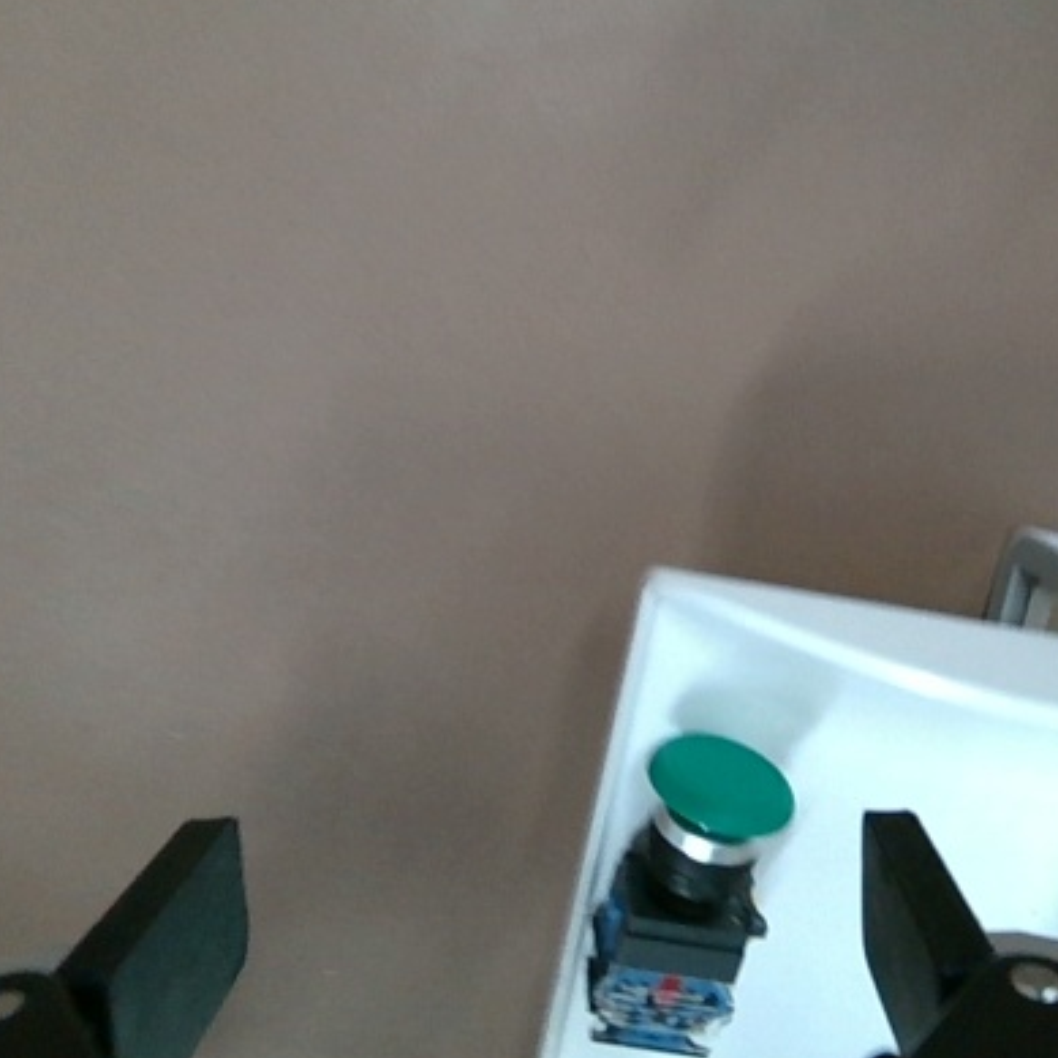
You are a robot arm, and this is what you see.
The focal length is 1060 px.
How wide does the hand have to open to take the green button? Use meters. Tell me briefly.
To fit around the green button, the fingers should spread 0.035 m.
